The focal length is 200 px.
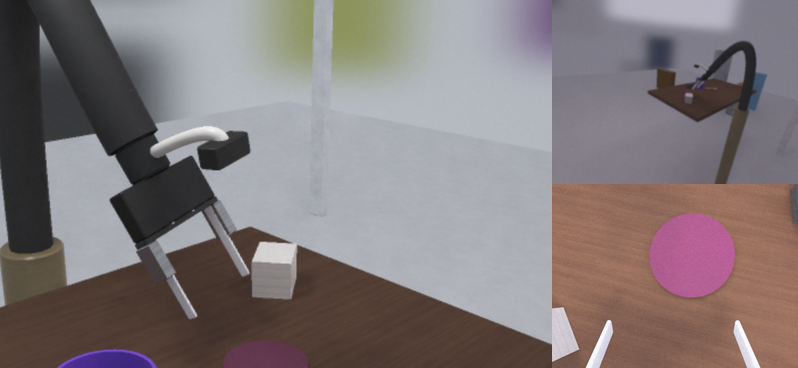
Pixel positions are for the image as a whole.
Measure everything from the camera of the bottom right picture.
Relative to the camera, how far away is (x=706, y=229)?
21.8cm

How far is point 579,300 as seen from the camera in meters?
0.232

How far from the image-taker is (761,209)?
21.8 centimetres

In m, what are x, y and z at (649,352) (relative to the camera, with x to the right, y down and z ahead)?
(-0.027, 0.082, 0.218)

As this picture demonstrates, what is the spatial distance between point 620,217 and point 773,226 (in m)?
0.168

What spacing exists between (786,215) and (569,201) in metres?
0.246

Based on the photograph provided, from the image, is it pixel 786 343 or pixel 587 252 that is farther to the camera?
pixel 587 252

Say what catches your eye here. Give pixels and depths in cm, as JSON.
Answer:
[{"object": "coaster", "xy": [692, 255], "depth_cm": 21.8}]

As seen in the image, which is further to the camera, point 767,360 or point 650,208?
point 650,208

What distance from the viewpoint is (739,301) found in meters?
0.212

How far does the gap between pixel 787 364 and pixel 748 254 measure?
116 mm

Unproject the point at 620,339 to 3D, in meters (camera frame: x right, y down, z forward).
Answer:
(-0.059, 0.069, 0.223)

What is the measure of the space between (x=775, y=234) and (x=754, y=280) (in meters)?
0.053

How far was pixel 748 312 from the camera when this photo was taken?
0.210 metres

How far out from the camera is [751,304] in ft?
0.690

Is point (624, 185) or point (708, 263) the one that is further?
point (624, 185)

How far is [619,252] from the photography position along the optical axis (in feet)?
0.760

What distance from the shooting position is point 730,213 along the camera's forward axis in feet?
0.725
